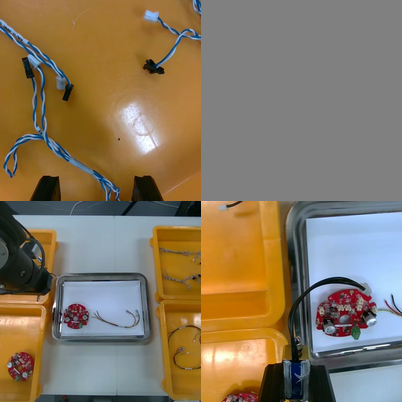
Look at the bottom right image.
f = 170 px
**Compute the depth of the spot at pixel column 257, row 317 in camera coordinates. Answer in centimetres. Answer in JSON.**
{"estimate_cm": 17.6}

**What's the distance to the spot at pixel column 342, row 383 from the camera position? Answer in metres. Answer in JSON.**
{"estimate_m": 0.334}

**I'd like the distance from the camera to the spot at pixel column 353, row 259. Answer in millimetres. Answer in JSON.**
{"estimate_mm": 230}

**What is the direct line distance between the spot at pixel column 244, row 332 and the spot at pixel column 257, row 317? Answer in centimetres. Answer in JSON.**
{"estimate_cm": 2.4}

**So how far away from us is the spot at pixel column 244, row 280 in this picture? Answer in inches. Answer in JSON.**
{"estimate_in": 8.8}

